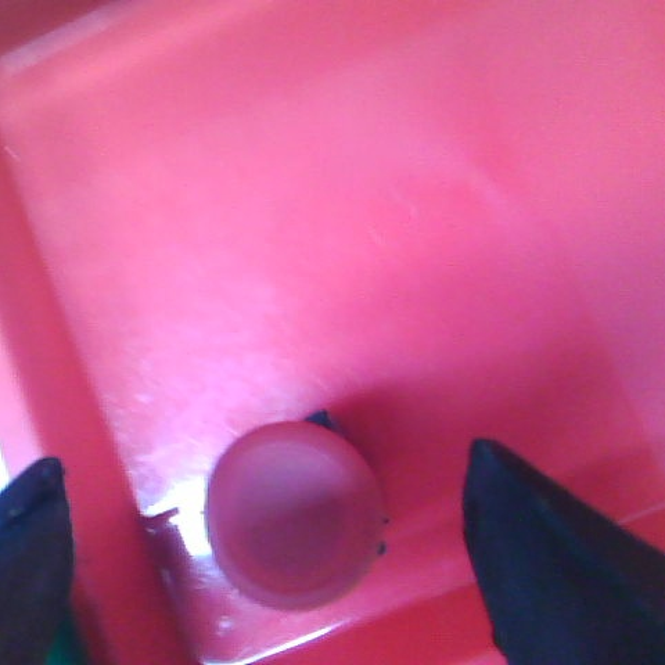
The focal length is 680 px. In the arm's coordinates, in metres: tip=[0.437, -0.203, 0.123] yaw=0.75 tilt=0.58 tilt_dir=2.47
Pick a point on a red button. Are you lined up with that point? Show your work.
Red button: pixel (294, 514)
Where the gripper would land: (289, 497)
Error right in the image ≈ 0.001 m
Error up in the image ≈ -0.004 m
Image right, in the arm's axes = (cos(yaw), sin(yaw)) = (cos(0.75), sin(0.75)) = (0.732, 0.682)
Image up, in the arm's axes = (-sin(yaw), cos(yaw)) = (-0.682, 0.732)
Move = error right * image right + error up * image up = 0.001 * (0.732, 0.682) + (-0.004) * (-0.682, 0.732) = (0.003, -0.002) m
New position = tip + move = (0.437, -0.203) + (0.003, -0.002) = (0.440, -0.205) m
Length of the move = sqrt(0.003^2 + (-0.002)^2) = 0.004 m
Lined up (within 0.02 m)? 0.004 < 0.02, so yes
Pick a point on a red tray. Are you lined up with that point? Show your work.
Red tray: pixel (403, 208)
Where the gripper would land: (289, 497)
Error right in the image ≈ 0.034 m
Error up in the image ≈ 0.087 m
Image right, in the arm's axes = (cos(yaw), sin(yaw)) = (cos(0.75), sin(0.75)) = (0.732, 0.682)
Image up, in the arm's axes = (-sin(yaw), cos(yaw)) = (-0.682, 0.732)
Move = error right * image right + error up * image up = 0.034 * (0.732, 0.682) + 0.087 * (-0.682, 0.732) = (-0.034, 0.087) m
New position = tip + move = (0.437, -0.203) + (-0.034, 0.087) = (0.403, -0.116) m
Length of the move = sqrt((-0.034)^2 + 0.087^2) = 0.093 m
Lined up (within 0.02 m)? 0.093 >= 0.02, so no
